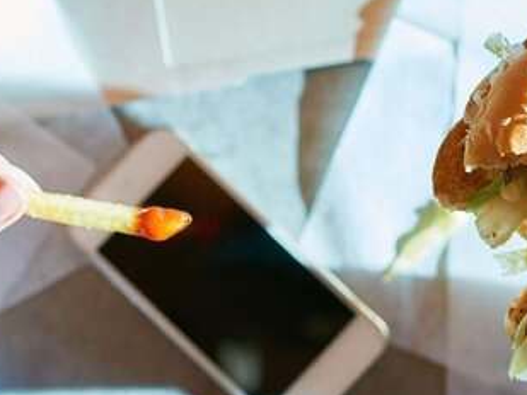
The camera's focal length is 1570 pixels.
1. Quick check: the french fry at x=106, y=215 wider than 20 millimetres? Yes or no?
no
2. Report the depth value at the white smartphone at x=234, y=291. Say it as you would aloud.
six hundred eleven millimetres
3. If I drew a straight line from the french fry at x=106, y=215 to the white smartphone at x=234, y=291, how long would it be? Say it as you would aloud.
one hundred forty-one millimetres
